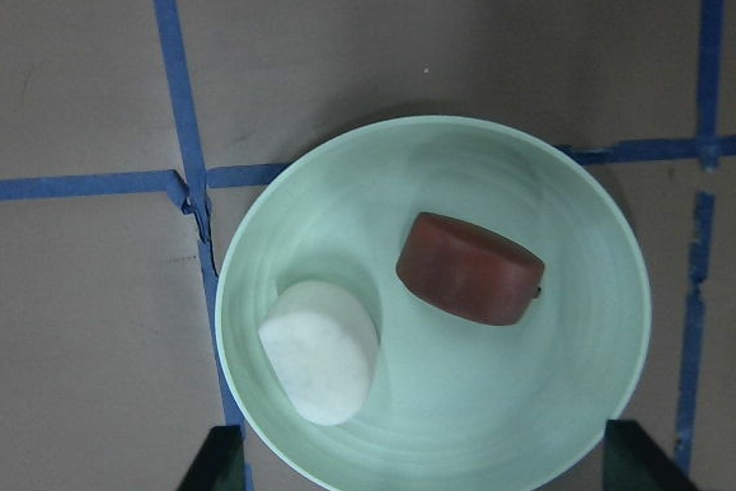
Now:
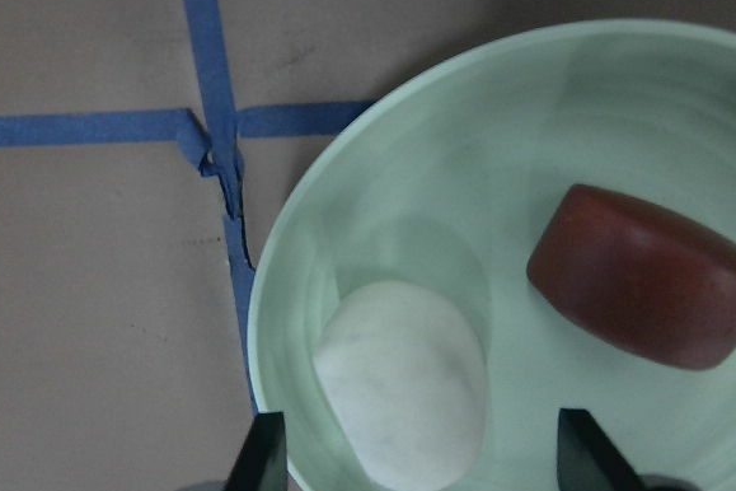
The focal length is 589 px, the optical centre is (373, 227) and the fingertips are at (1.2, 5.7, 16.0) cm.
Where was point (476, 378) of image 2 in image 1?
[362, 337]
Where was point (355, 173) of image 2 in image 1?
[283, 209]
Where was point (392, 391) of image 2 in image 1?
[309, 348]
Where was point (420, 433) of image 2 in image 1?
[328, 376]
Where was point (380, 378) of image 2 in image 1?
[301, 339]
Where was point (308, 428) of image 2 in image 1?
[256, 385]
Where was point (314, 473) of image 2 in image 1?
[262, 415]
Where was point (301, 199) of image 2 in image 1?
[247, 226]
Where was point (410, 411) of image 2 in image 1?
[321, 361]
